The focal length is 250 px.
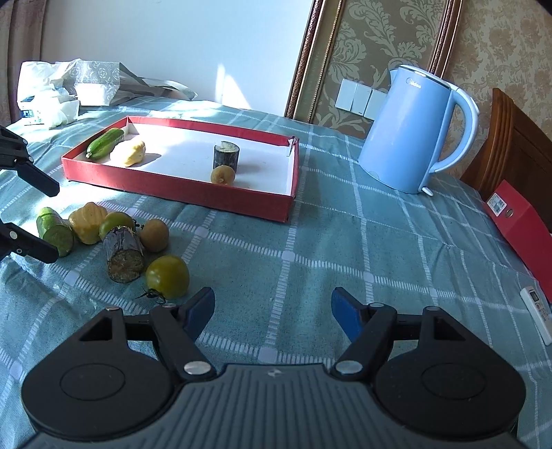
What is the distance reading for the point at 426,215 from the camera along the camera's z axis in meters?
0.394

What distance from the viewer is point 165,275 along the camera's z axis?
176mm

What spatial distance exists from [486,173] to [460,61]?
1.207ft

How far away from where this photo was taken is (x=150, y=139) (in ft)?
1.282

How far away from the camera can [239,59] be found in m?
0.679

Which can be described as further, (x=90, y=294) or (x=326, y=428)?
(x=90, y=294)

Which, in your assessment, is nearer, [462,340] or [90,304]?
[462,340]

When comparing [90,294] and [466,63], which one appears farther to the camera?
[466,63]

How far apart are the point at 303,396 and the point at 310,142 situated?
0.530 m

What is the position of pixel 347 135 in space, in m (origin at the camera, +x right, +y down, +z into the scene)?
(0.197, -0.252, 0.640)

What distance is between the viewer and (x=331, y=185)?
392 millimetres

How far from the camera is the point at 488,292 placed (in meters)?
0.274

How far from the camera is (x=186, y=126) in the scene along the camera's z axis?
1.336 ft

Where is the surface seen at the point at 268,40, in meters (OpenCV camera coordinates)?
(-0.015, -0.563, 0.621)

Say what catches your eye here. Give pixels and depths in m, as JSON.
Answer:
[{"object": "blue kettle", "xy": [410, 131], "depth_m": 0.393}]

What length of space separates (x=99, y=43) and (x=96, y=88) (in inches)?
18.33

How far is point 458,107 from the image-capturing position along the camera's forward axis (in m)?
0.586

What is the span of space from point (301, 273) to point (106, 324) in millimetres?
189
